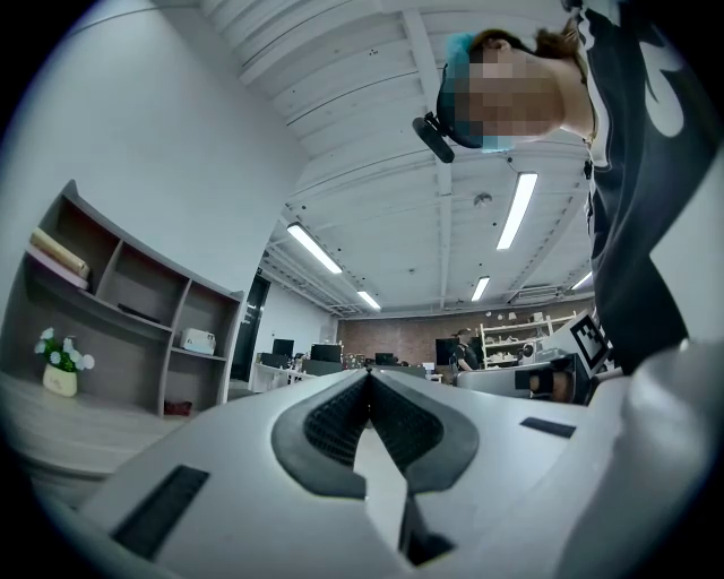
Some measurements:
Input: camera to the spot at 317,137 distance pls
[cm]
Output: Around 133.0 centimeters.
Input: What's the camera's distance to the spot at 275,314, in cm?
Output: I'd estimate 387.8 centimeters.
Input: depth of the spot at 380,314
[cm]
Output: The spot at 380,314 sits about 514.7 centimeters away.
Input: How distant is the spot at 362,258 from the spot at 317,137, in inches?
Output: Around 85.2 inches, point to point.
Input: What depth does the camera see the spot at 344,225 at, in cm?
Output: 248.0 centimeters from the camera.
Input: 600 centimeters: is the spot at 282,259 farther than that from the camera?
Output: nope
